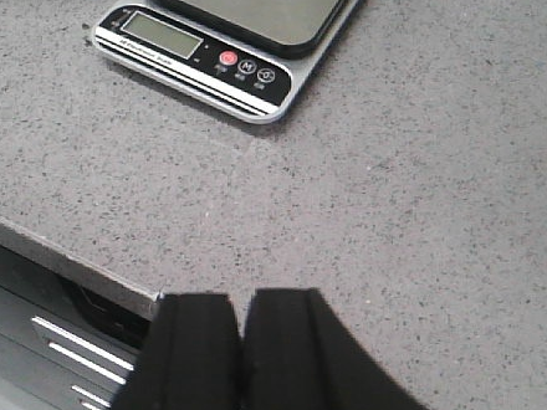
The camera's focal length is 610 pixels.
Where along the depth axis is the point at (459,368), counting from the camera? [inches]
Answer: 13 in
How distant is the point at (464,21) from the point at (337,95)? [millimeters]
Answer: 136 mm
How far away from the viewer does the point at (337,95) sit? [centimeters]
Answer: 43 cm
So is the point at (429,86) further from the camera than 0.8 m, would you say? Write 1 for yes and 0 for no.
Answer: 0
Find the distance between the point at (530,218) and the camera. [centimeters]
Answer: 40 cm
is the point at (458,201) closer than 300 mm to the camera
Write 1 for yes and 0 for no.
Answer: 0
